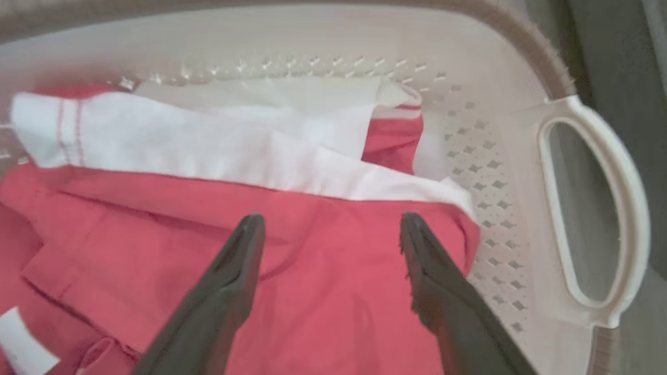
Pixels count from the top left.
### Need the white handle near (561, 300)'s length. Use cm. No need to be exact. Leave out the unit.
12

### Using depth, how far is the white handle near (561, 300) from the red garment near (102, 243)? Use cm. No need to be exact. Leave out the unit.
24

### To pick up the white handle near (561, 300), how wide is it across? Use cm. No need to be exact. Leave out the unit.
6

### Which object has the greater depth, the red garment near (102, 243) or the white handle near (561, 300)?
white handle

